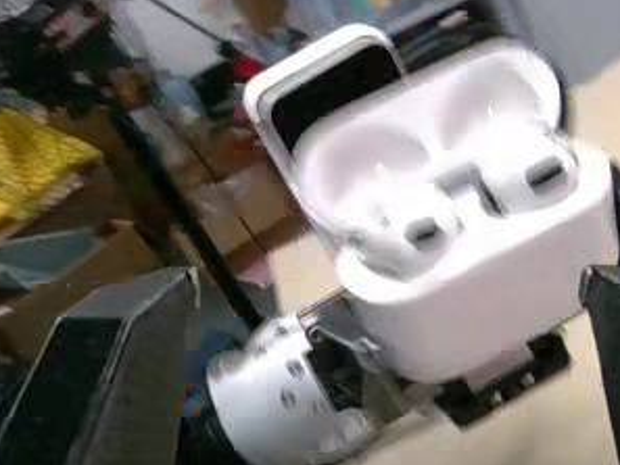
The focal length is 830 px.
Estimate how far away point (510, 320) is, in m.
0.183
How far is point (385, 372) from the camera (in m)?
0.283
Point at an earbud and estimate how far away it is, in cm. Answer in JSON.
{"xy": [406, 230], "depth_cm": 18.2}
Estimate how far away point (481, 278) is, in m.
0.173
